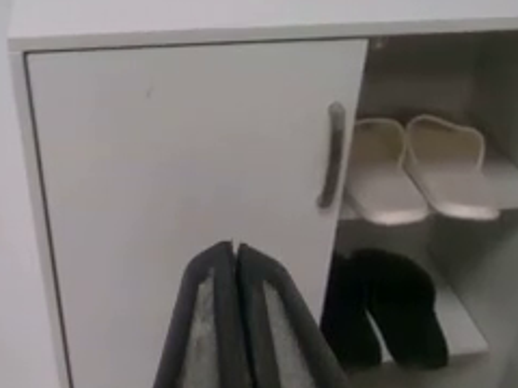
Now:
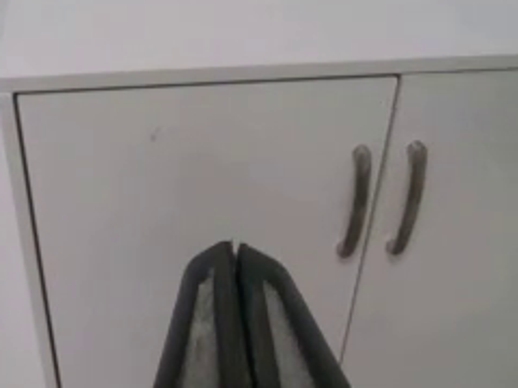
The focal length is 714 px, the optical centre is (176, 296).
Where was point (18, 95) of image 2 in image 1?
[28, 55]
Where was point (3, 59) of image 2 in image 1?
[15, 21]
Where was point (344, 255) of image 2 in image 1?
[323, 206]
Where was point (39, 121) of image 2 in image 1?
[48, 81]
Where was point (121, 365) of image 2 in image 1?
[122, 311]
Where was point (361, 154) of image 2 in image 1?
[336, 111]
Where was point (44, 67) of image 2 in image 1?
[52, 29]
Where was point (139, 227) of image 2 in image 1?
[137, 178]
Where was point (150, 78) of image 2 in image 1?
[146, 39]
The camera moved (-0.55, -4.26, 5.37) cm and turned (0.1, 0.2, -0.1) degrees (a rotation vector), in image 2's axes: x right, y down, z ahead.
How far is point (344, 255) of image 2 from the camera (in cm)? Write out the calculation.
Match in image 1: (323, 206)
Lens distortion: small
Without the rotation = (323, 206) rotated by (-0.1, -0.2, 0.1) degrees = (321, 208)
Shift in y = 208 - 255 = -47 px
Pixels from centre = 208 - 296 = -88 px
Depth = (focal length * move down - pixels from centre * move ahead) / shift = (714 * (-4.26) - (-88) * 5.37) / (-47) = (-3041.64 - (-472.56)) / (-47) = -2569.08 / (-47) = 54.7 cm
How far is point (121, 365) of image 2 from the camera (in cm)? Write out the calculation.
Match in image 1: (122, 311)
Lens distortion: small
Without the rotation = (122, 311) rotated by (-0.1, -0.2, 0.1) degrees = (119, 312)
Shift in y = 312 - 365 = -53 px
Pixels from centre = 312 - 296 = 16 px
Depth = (focal length * move down - pixels from centre * move ahead) / shift = (714 * (-4.26) - 16 * 5.37) / (-53) = (-3041.64 - 85.92) / (-53) = -3127.56 / (-53) = 59.0 cm
